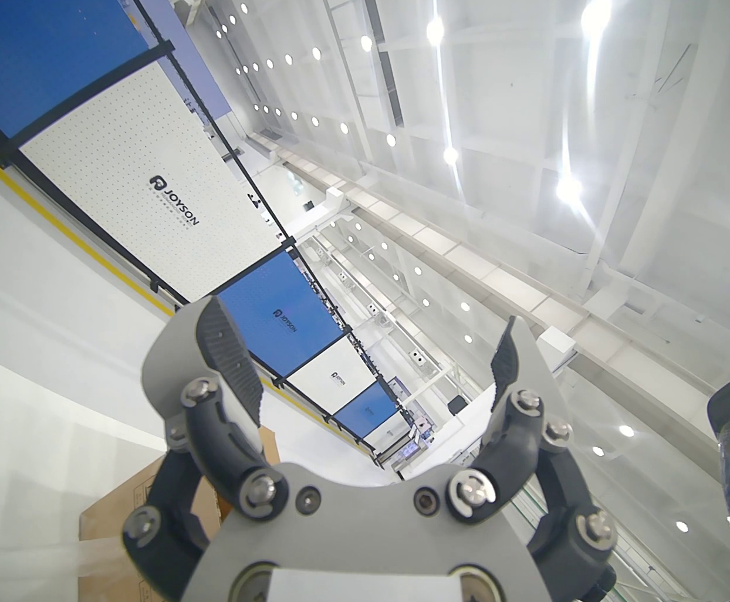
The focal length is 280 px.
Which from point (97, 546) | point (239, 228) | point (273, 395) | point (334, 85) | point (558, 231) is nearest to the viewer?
point (97, 546)

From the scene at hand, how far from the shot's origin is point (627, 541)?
7.653 m

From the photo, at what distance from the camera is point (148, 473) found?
0.328m

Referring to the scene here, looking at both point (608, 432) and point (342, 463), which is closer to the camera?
point (342, 463)

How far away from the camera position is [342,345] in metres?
3.673

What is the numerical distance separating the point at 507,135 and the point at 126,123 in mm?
8918

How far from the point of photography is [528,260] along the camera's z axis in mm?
8838

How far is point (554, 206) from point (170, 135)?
29.430 feet

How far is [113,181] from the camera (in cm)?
170.4

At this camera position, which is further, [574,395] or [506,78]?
[574,395]

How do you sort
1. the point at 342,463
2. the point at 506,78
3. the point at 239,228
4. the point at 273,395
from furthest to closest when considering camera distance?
the point at 506,78 > the point at 342,463 > the point at 273,395 > the point at 239,228

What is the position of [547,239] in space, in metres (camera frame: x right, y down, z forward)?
(5.433, -1.829, 8.163)

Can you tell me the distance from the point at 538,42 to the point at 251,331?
8.322 m

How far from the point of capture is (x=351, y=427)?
494.1 centimetres

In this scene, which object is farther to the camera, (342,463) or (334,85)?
(334,85)

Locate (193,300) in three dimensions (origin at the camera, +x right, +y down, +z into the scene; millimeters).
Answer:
(-1494, -4, 2413)

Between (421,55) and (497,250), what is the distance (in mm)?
6585

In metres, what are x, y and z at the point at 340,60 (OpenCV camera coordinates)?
(-0.963, -9.054, 10.236)

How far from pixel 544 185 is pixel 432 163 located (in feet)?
13.438

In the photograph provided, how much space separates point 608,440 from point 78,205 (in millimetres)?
12062

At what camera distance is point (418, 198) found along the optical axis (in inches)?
441.30

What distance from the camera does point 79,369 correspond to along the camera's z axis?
1.193m

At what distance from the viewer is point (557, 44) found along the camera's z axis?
17.733 ft
